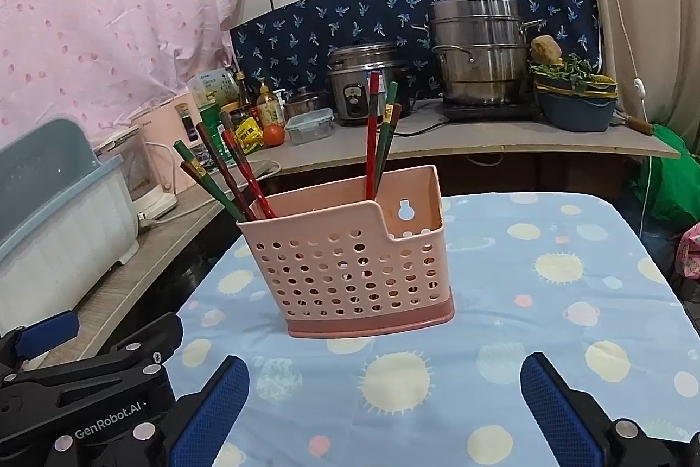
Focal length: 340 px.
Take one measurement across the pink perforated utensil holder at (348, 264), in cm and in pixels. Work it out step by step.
Actual span: about 15.9 cm
Edges: (335, 182), (364, 335)
Apparent span = sqrt((364 - 335)^2 + (335 - 182)^2) = 156 px
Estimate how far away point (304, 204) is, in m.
0.335
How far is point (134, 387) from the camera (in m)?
0.091
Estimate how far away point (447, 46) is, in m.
0.751
